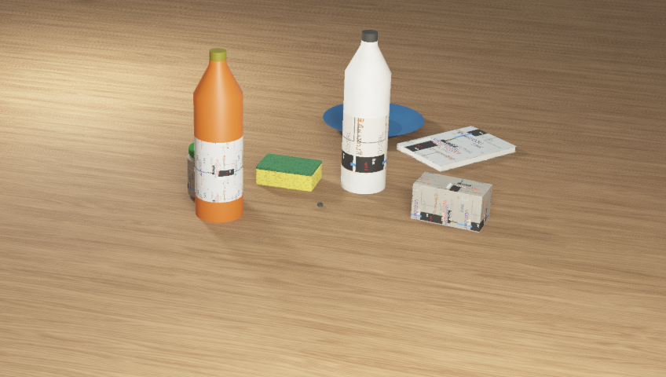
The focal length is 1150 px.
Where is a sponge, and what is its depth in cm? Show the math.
Position in the image: (288, 172)
Endpoints: (256, 168), (320, 176)
Size in pixels = √((320 - 256)² + (176 - 168)²) = 64 px
Physical size ≈ 12.7 cm
Depth = focal length × physical size / size in pixels = 1150 × 12.7 / 64 = 228.2 cm
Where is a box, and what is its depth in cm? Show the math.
Position in the image: (451, 201)
Endpoints: (412, 194), (489, 209)
Size in pixels = √((489 - 412)² + (209 - 194)²) = 78 px
Physical size ≈ 14.3 cm
Depth = focal length × physical size / size in pixels = 1150 × 14.3 / 78 = 210.8 cm
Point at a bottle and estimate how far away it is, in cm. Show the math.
Position in the image: (218, 142)
Endpoints: (217, 48), (220, 221)
Size in pixels = √((220 - 217)² + (221 - 48)²) = 173 px
Physical size ≈ 31.7 cm
Depth = focal length × physical size / size in pixels = 1150 × 31.7 / 173 = 210.7 cm
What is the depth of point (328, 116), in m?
2.569
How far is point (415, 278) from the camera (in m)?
1.921
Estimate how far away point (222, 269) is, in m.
1.928
